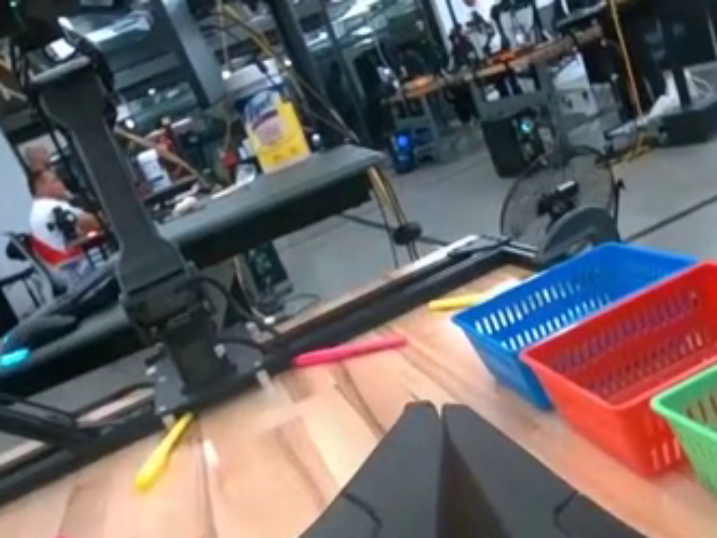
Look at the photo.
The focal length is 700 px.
Let me know the depth of the surface at (344,7).
a: 148 cm
b: 505 cm
c: 80 cm
d: 273 cm
Answer:
b
Which is nearer to us in this shot, the surface at (72,303) or the surface at (605,528)?
a: the surface at (72,303)
b: the surface at (605,528)
Answer:
b
please estimate depth for the surface at (707,165)
a: 799 cm
b: 391 cm
Answer:
b
Checking: how far is the surface at (636,431) from my camera right now?
a: 36 cm
b: 50 cm
Answer:
a
What's the camera depth reading for the surface at (484,5)?
a: 1522 cm
b: 873 cm
c: 501 cm
Answer:
c
Tell me the distance from the viewpoint to the surface at (296,128).
a: 68 cm
b: 148 cm
c: 14 cm
d: 31 cm
Answer:
b
